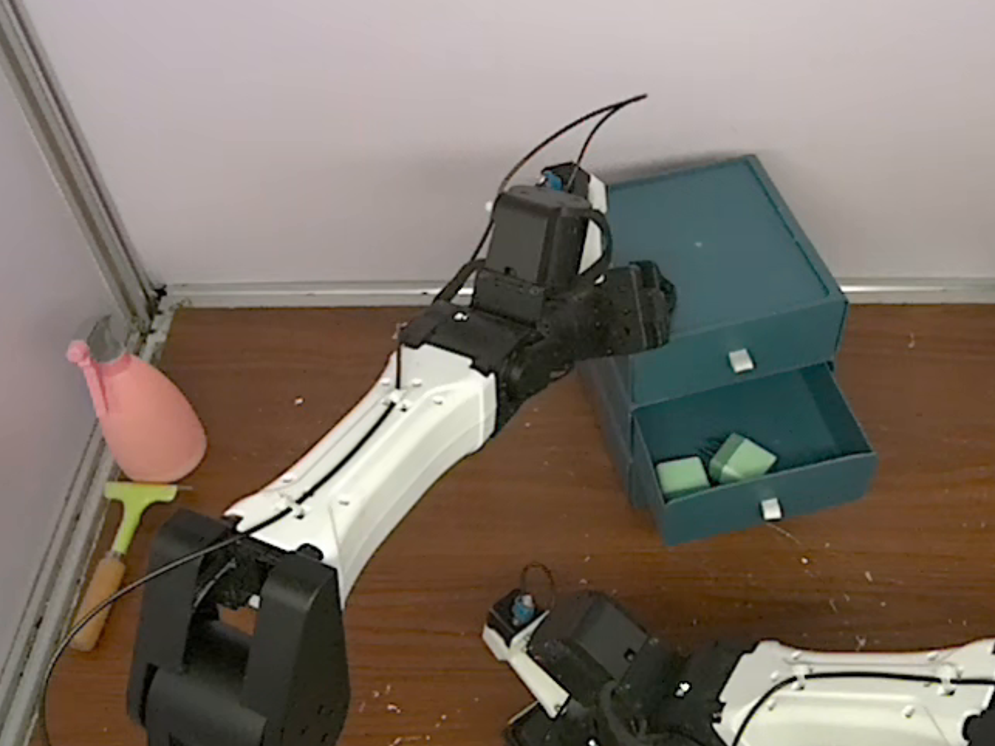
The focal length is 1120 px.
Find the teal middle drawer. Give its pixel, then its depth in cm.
(825, 468), 90.1 cm
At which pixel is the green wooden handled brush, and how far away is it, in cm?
(127, 492), 108.1 cm
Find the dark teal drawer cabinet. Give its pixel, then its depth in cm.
(741, 407), 91.8 cm
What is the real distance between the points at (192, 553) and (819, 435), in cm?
61.4
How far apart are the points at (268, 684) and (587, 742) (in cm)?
31.3
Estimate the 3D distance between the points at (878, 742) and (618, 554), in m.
0.475
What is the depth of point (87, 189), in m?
1.130
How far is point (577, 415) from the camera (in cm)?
113.7
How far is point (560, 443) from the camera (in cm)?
110.5
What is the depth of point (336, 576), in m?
0.522
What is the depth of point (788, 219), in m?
0.987
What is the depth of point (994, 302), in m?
1.250
